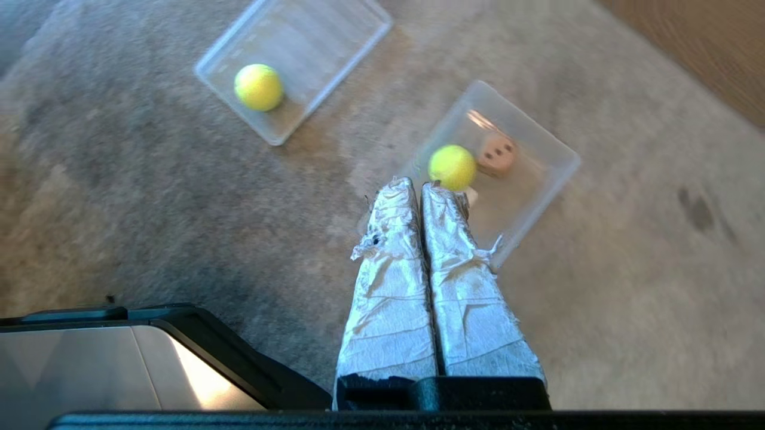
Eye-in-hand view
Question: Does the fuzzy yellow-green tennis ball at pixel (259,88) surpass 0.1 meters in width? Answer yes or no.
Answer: No

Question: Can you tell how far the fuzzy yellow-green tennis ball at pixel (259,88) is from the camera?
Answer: 0.535 meters

